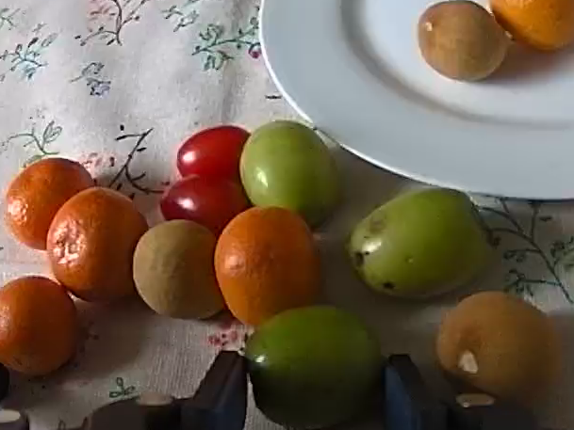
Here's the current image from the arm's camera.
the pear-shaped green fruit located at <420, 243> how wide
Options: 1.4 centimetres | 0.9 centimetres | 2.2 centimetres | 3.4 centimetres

3.4 centimetres

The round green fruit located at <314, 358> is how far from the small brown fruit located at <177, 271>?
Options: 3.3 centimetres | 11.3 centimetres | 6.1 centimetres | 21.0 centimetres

6.1 centimetres

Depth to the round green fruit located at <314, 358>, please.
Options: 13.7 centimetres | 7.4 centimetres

13.7 centimetres

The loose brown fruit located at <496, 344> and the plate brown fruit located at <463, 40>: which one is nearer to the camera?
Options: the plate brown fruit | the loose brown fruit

the loose brown fruit

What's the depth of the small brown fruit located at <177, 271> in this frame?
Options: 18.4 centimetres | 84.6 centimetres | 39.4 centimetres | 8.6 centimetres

18.4 centimetres

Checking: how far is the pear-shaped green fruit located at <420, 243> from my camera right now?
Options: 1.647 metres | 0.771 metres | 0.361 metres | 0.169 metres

0.169 metres

